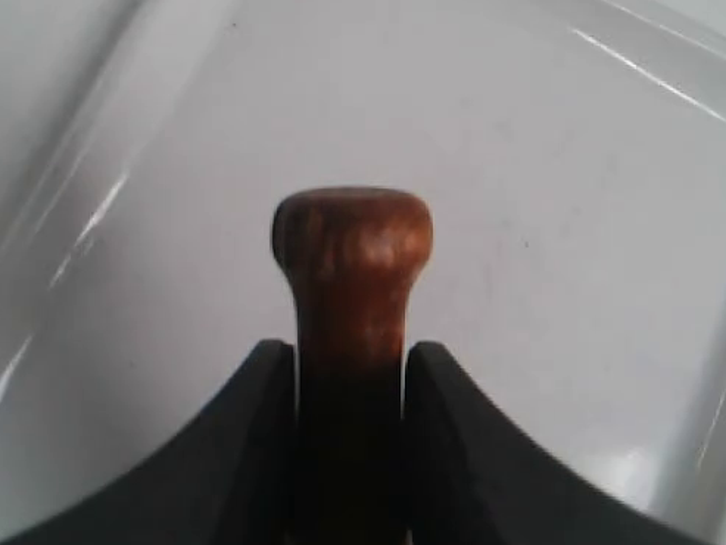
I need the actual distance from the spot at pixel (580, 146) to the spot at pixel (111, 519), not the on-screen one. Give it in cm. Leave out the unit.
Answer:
18.0
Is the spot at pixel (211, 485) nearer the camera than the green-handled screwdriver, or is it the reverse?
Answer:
Not in the image.
